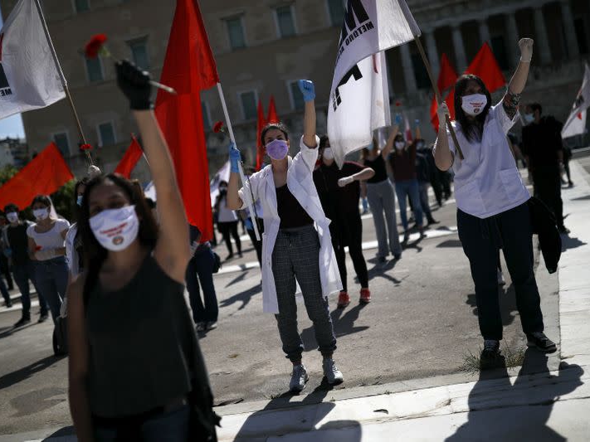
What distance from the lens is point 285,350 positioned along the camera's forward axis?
17.7 feet

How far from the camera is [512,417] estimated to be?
12.9 feet

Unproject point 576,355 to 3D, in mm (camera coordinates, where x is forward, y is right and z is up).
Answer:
(4721, 1837, -878)

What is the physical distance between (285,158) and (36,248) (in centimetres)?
461

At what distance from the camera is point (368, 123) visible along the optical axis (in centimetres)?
623

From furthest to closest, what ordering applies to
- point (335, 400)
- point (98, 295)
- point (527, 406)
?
point (335, 400) → point (527, 406) → point (98, 295)

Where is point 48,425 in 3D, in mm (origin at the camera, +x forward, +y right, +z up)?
(5770, -1979, -1639)

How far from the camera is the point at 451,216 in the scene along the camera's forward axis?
16073 millimetres

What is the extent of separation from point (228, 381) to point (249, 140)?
37.6m

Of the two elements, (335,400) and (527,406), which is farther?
(335,400)

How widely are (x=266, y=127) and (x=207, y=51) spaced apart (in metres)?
1.03

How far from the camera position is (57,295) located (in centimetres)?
899

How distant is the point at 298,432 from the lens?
439 cm

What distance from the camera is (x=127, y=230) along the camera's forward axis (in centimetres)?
260

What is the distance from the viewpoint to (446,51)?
50456 millimetres

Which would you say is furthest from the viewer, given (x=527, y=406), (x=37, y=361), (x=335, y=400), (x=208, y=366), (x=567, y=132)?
(x=567, y=132)

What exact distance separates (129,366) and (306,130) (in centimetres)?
294

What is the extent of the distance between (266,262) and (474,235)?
1.51m

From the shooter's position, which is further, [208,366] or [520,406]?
[208,366]

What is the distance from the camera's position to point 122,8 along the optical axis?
4607cm

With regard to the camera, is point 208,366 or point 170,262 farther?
point 208,366

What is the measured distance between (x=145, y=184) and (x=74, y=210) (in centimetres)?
1762

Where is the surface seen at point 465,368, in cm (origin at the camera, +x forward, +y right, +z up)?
(507, 120, -104)
